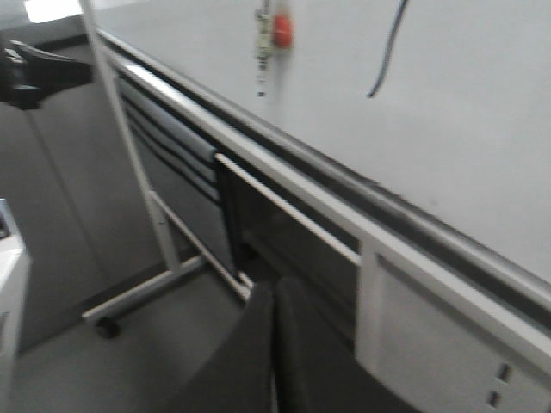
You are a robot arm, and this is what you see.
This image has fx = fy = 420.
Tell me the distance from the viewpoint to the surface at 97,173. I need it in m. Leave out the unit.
1.058
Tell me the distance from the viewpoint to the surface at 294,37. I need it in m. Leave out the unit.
0.374
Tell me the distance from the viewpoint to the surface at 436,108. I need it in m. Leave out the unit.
0.283
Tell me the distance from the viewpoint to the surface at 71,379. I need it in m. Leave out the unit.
1.192
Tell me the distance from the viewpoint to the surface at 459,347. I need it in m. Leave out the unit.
0.371
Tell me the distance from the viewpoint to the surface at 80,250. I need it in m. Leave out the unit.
1.162
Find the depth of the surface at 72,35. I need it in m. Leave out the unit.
0.862
